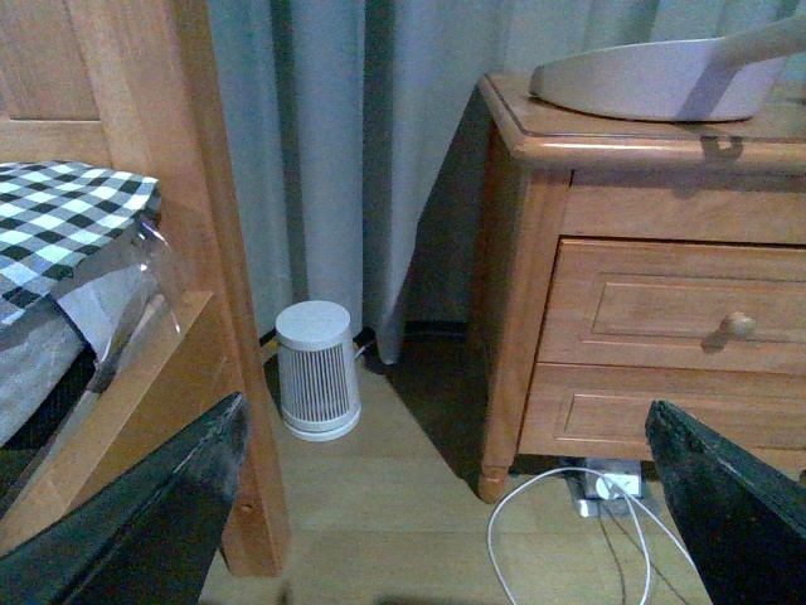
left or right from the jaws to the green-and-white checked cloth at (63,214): left
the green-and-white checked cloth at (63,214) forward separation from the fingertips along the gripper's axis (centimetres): 20
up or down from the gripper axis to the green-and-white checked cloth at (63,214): down
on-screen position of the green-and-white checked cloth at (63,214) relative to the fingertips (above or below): above
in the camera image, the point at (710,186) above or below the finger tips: above
